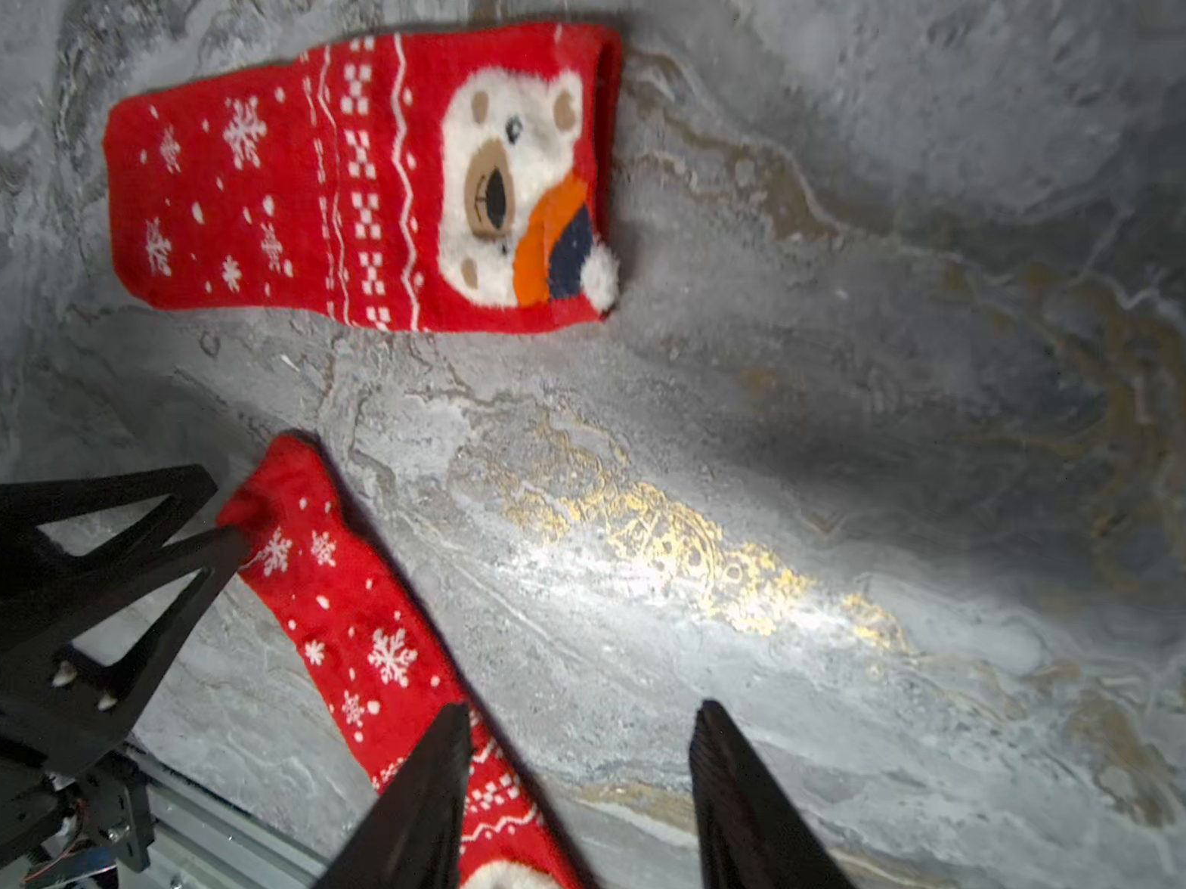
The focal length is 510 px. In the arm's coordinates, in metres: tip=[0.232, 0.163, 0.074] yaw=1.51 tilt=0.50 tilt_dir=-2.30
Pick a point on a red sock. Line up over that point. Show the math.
Red sock: pixel (377, 659)
Going straight down, the gripper lands at: (678, 589)
Error right in the image ≈ -0.120 m
Error up in the image ≈ -0.047 m
Image right, in the arm's axes = (cos(yaw), sin(yaw)) = (cos(1.51), sin(1.51)) = (0.061, 0.998)
Image up, in the arm's axes = (-sin(yaw), cos(yaw)) = (-0.998, 0.061)
Move = error right * image right + error up * image up = -0.120 * (0.061, 0.998) + (-0.047) * (-0.998, 0.061) = (0.040, -0.123) m
New position = tip + move = (0.232, 0.163) + (0.040, -0.123) = (0.272, 0.040) m
Length of the move = sqrt(0.040^2 + (-0.123)^2) = 0.129 m
Lined up to begin with (within 0.02 m)? 0.129 >= 0.02, so no
